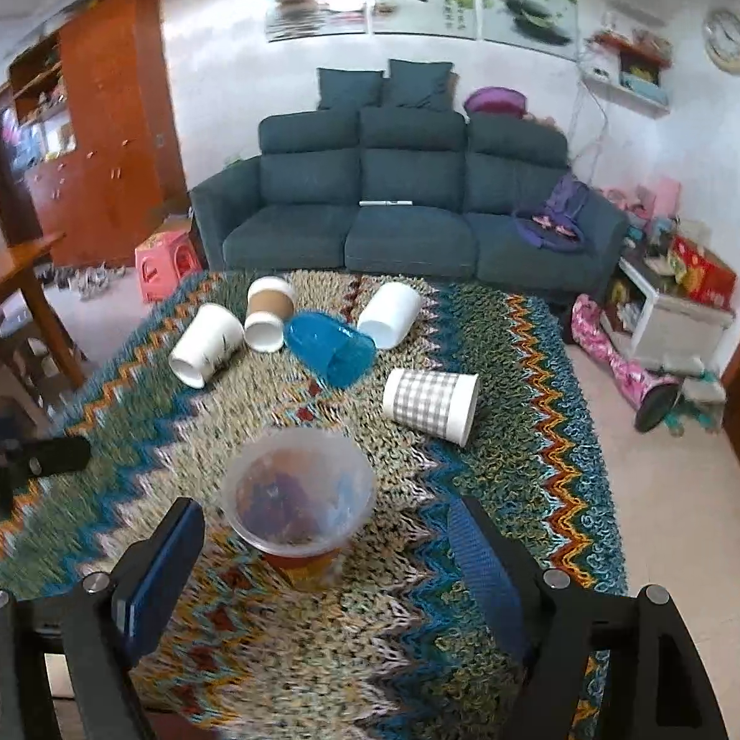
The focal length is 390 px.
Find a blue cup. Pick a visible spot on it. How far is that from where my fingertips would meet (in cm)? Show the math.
Where the fingertips would meet: pixel (330, 505), depth ≈ 12.9 cm
Blue cup: pixel (327, 345), depth ≈ 40.6 cm
Ahead = object depth - fingertip depth = 40.6 - 12.9 = 27.7 cm
Right of the fingertips ≈ -0.2 cm
Down from the fingertips ≈ -9.3 cm
Straight-line distance = √(ahead² + right² + down²) = √(27.7² + (-0.2)² + (-9.3)²) = 29.2 cm
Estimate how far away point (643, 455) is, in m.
1.041
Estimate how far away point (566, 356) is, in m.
0.458
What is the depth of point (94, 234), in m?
2.299
